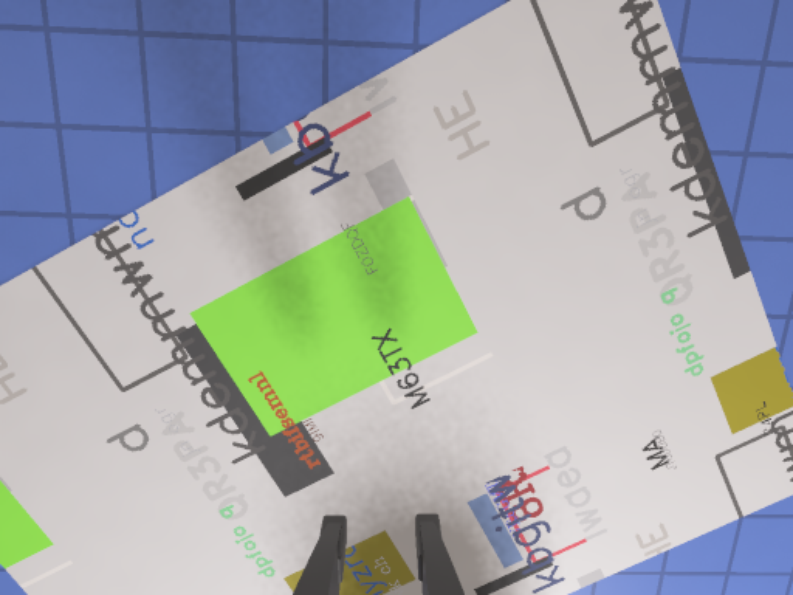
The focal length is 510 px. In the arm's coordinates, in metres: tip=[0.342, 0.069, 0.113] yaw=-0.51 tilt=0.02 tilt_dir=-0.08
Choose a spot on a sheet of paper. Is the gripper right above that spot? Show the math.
Sheet of paper: pixel (406, 338)
Where the gripper would land: (380, 460)
Offset right in the picture ≈ 0.011 m
Offset up in the picture ≈ 0.048 m
Picture right, in the arm's axes = (cos(yaw), sin(yaw)) = (cos(-0.51), sin(-0.51)) = (0.873, -0.488)
Picture up, in the arm's axes = (-sin(yaw), cos(yaw)) = (0.488, 0.873)
Move = offset right · picture right + offset up · picture up = 0.011 · (0.873, -0.488) + 0.048 · (0.488, 0.873) = (0.033, 0.037) m
Goal = tip + move = (0.342, 0.069) + (0.033, 0.037) = (0.375, 0.106) m
Distance to move = √(0.033² + 0.037²) = 0.050 m
Lined up (within 0.02 m)? 0.050 ≥ 0.02, so no
